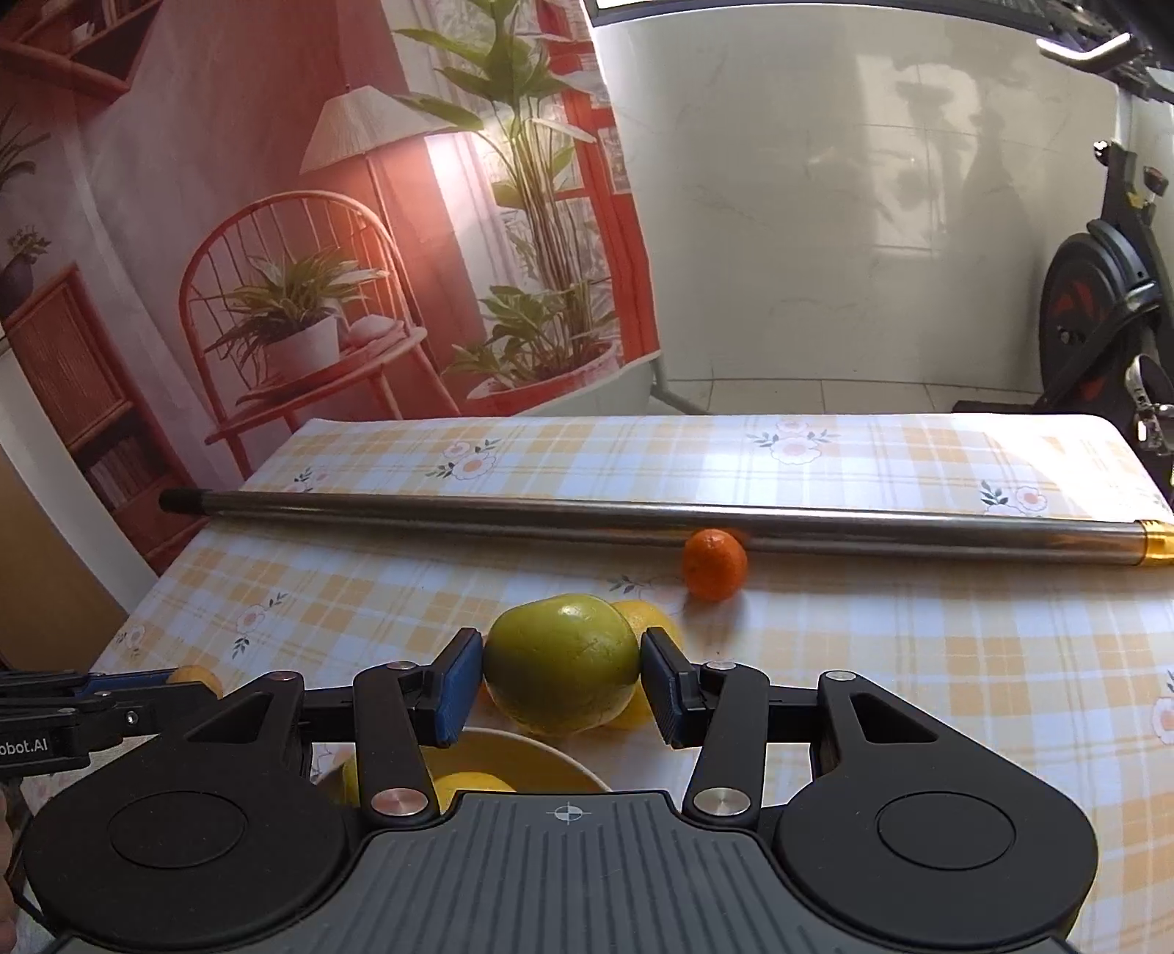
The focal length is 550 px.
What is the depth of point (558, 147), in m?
0.88
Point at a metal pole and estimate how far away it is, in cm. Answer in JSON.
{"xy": [588, 521], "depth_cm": 35.3}
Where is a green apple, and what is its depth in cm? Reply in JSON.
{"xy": [560, 657], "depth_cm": 12.7}
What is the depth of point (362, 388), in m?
0.97
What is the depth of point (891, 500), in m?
0.32
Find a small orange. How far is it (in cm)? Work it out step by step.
Pixel: (715, 558)
Opposite edges: (715, 529), (715, 601)
Size in the image = 601 - 529 = 72 px
Physical size: about 4.0 cm
Distance from the camera = focal length * physical size / size in the image = 550 * 4.0 / 72 = 30.6 cm
